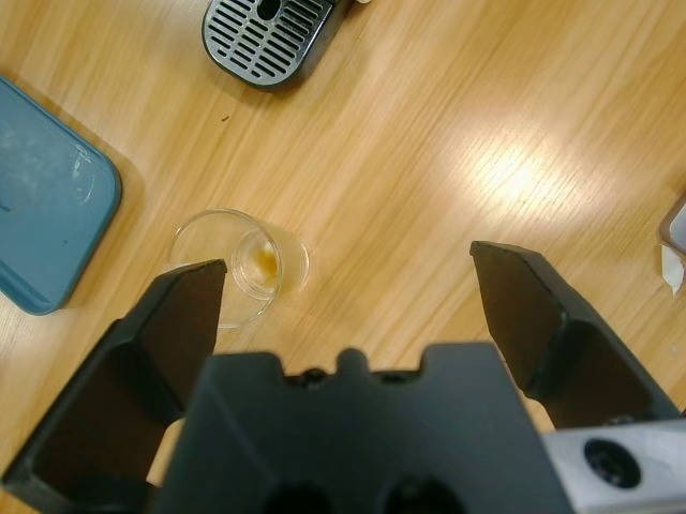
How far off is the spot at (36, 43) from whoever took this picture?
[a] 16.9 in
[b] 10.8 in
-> b
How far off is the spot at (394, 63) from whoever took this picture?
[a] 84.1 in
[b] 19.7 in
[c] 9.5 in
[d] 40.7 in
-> c
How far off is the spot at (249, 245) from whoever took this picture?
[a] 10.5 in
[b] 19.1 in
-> a
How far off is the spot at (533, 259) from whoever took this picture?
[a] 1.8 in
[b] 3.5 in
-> b
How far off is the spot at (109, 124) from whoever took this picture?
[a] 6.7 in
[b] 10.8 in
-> b
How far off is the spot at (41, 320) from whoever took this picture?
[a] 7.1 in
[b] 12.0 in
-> b
